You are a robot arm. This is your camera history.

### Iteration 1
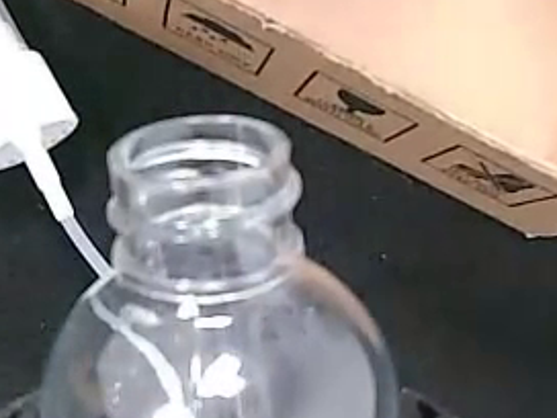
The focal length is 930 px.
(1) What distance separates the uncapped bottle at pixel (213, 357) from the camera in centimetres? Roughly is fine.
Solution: around 11 centimeters

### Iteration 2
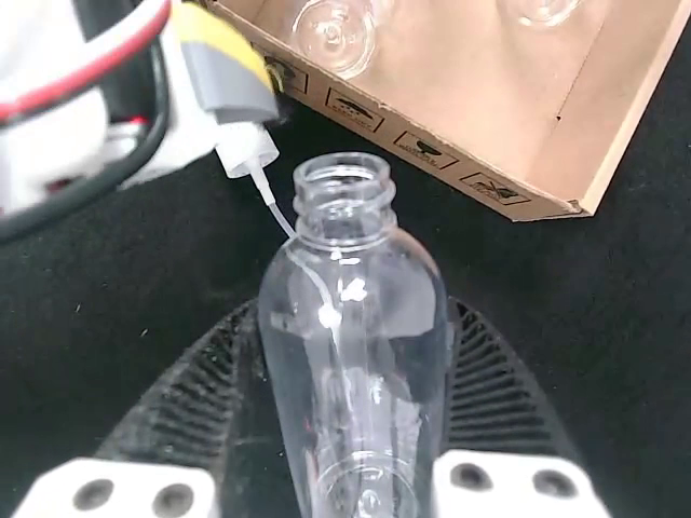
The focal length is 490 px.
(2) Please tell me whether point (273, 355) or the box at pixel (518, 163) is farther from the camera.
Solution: the box at pixel (518, 163)

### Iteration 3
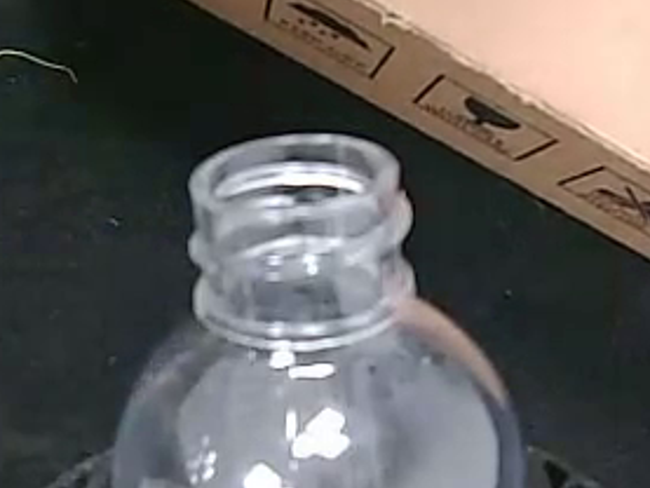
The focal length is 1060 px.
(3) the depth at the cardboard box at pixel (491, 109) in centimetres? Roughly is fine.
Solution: around 19 centimeters
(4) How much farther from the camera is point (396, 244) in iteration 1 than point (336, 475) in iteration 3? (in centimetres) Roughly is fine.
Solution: 12 centimeters

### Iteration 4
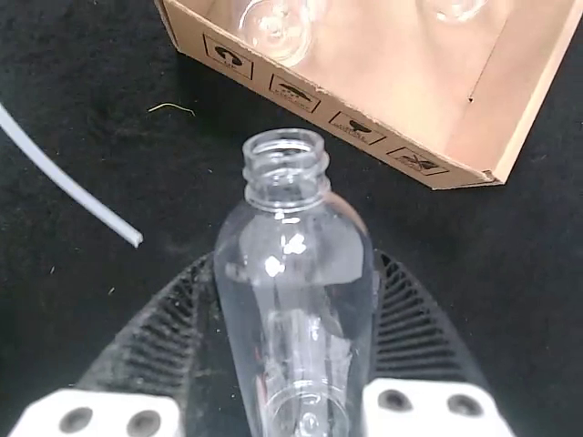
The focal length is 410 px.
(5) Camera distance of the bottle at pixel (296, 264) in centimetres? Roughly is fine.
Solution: around 11 centimeters
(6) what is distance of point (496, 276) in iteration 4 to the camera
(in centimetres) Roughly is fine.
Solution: around 22 centimeters
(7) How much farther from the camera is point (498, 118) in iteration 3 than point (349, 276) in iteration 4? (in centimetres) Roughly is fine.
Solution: 8 centimeters
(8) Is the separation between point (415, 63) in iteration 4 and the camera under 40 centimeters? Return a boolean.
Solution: true
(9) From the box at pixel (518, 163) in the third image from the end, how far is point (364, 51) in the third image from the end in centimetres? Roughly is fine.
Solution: around 9 centimeters
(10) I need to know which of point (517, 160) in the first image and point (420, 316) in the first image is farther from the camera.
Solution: point (420, 316) in the first image
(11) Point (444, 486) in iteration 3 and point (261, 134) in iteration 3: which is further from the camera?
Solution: point (261, 134) in iteration 3
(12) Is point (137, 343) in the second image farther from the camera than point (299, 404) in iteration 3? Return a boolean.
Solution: true
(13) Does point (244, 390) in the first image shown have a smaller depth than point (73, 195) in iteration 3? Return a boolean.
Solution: true
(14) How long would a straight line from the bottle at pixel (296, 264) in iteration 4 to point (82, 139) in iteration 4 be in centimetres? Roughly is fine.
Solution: around 15 centimeters
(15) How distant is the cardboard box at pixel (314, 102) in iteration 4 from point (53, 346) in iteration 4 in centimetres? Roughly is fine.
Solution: around 17 centimeters
